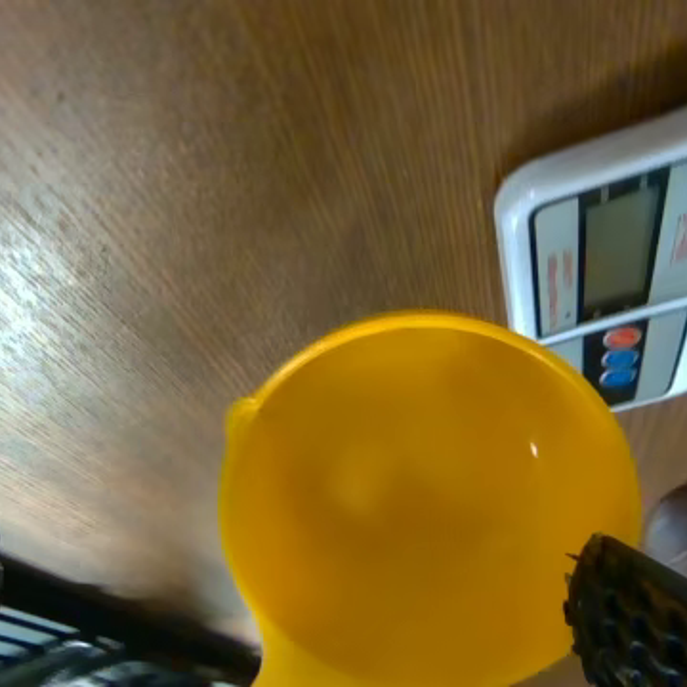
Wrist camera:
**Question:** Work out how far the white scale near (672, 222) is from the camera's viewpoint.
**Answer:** roughly 0.187 meters

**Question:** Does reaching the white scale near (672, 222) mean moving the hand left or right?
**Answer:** right

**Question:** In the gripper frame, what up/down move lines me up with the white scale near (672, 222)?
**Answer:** 0.023 meters up

